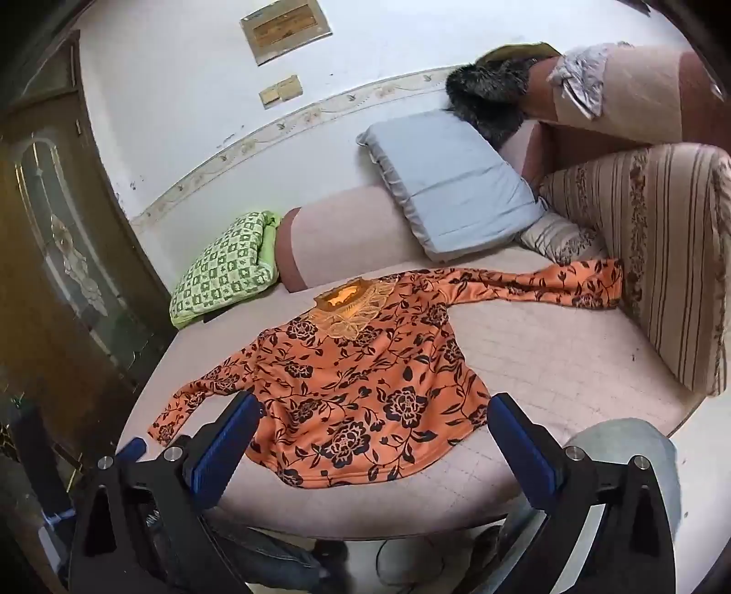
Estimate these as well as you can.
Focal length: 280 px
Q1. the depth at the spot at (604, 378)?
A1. 30.1 cm

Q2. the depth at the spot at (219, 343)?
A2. 76.0 cm

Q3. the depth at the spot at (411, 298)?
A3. 61.8 cm

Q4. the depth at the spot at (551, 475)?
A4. 6.5 cm

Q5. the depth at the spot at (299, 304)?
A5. 80.1 cm

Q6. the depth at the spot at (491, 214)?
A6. 64.9 cm

